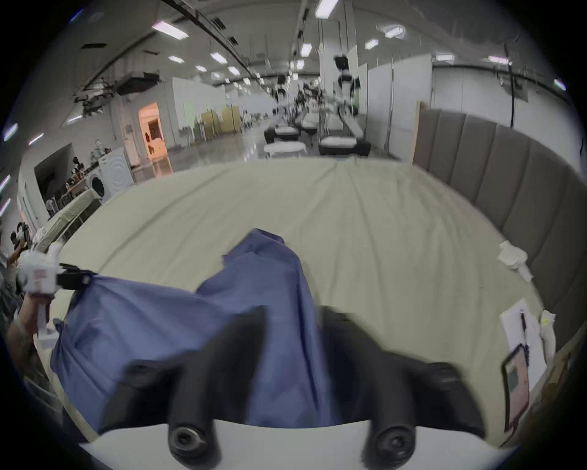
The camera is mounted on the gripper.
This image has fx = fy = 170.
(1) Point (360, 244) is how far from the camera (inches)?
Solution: Roughly 12.2 inches.
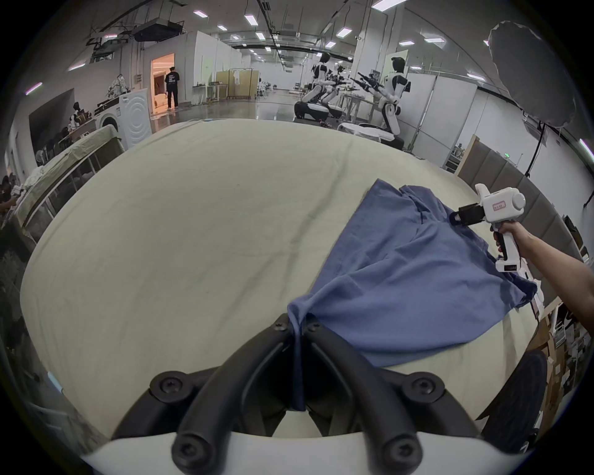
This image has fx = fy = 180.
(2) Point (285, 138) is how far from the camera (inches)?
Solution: Roughly 22.7 inches.
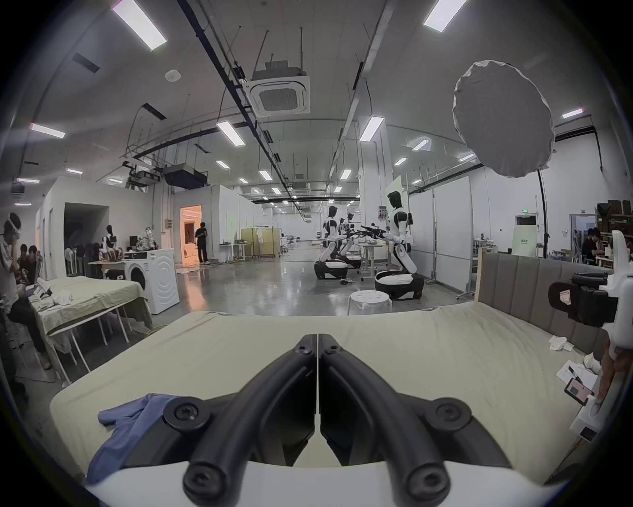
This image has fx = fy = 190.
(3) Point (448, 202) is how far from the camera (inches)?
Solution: Roughly 102.0 inches.
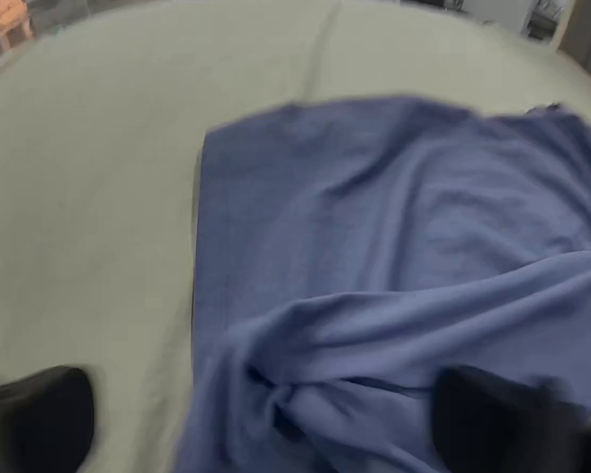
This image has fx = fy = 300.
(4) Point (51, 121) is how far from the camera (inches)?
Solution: Roughly 11.1 inches.
